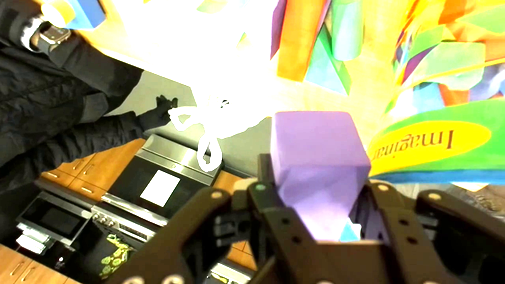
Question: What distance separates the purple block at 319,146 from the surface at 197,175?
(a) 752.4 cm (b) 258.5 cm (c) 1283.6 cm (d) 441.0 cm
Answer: b

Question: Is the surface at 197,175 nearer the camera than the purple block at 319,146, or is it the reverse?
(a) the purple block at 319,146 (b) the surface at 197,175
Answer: a

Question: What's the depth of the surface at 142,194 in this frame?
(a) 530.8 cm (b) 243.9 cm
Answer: b

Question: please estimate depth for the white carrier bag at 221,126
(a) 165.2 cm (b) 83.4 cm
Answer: b

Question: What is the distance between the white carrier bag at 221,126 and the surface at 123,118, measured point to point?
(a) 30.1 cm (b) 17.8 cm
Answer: a

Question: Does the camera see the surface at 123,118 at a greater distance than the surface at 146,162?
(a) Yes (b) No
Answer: b

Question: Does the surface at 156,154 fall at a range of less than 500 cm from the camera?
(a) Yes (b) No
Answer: a

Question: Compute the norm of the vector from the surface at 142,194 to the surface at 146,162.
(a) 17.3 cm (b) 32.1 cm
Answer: b

